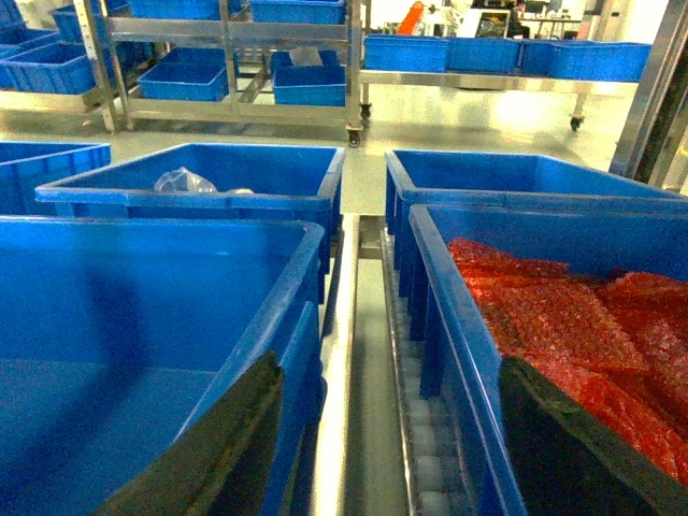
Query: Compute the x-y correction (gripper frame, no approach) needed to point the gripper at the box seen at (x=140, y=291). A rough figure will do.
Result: The in-plane displacement from the gripper axis to the box seen at (x=140, y=291) amounts to 21 cm to the left and 16 cm down.
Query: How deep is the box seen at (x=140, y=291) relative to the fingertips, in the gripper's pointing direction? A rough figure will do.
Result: The forward offset of the box seen at (x=140, y=291) from the gripper's fingertips along the gripper's axis is 26 cm.
